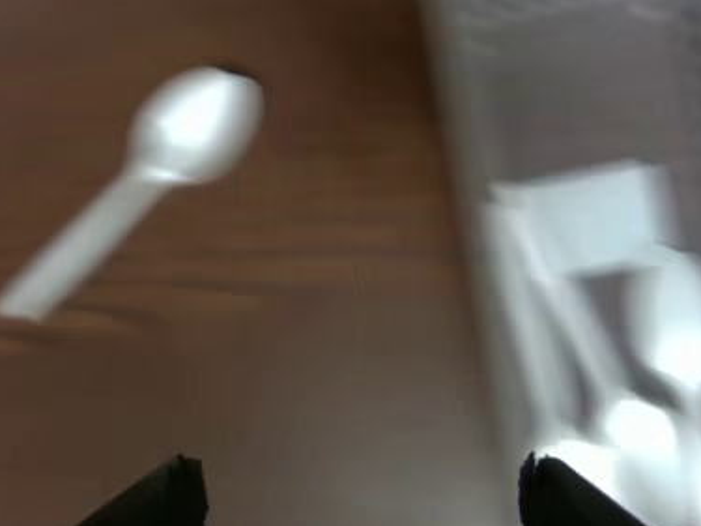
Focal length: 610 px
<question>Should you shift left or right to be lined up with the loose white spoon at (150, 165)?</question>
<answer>left</answer>
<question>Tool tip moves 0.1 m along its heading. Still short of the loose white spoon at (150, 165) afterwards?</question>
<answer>yes</answer>
